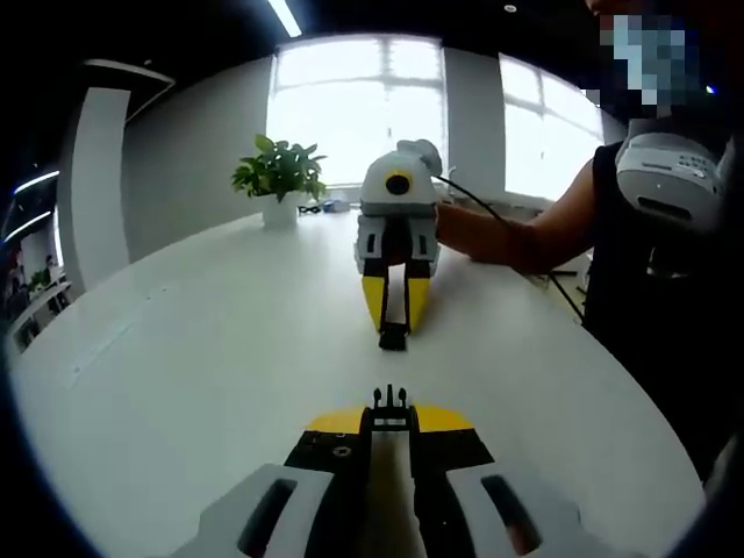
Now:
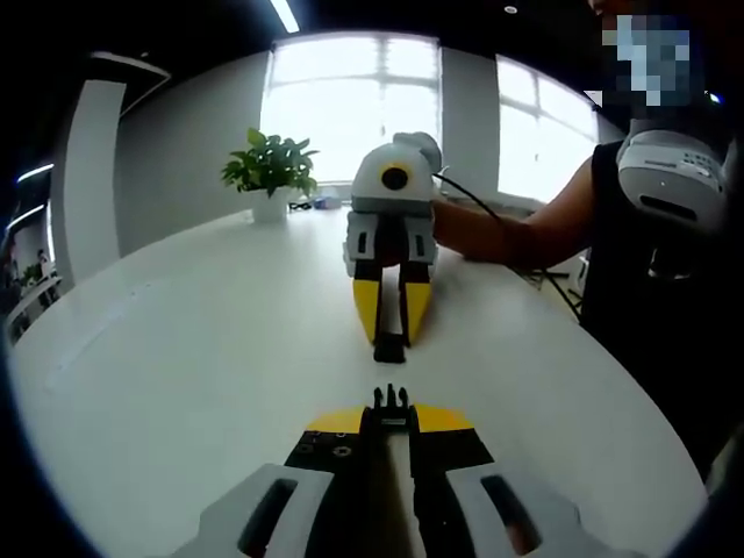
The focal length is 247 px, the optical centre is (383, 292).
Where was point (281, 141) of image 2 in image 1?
[289, 146]
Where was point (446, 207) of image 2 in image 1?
[450, 210]
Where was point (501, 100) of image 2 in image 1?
[506, 99]
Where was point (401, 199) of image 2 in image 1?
[404, 203]
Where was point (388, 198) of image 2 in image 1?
[393, 202]
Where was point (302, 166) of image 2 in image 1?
[311, 171]
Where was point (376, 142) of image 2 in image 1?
[382, 145]
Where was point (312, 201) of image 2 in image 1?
[321, 205]
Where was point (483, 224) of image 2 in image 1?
[486, 227]
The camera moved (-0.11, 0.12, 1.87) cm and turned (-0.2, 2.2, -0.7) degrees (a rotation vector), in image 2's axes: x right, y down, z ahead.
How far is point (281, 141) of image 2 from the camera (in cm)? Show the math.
In image 1: (289, 146)
Lens distortion: too large to triangulate
Estimated depth ≈ 75.3 cm
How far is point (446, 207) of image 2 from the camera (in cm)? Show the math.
In image 1: (450, 210)
Lens distortion: small
With the camera's turn undone = (450, 210) rotated by (0.2, -2.2, 0.7) degrees = (441, 211)
Shift in x = 441 - 446 = -5 px, too small to triangulate
Estimated depth ≈ 32.5 cm
